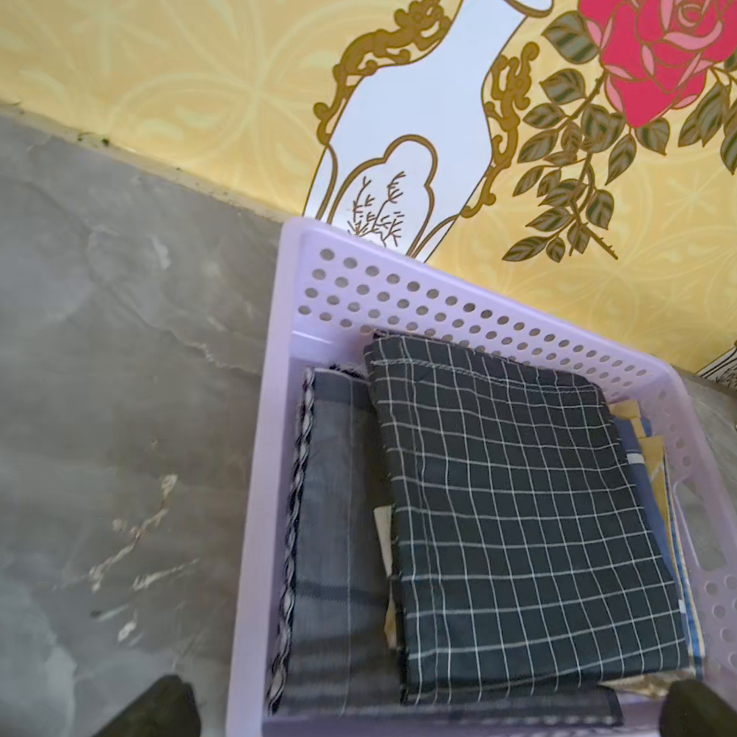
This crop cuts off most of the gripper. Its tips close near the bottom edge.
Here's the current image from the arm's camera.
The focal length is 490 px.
| gripper move to the lilac basket at pixel 351,288 (L/R, U/D, F/B) | 45 mm left, 19 mm up, 259 mm forward. |
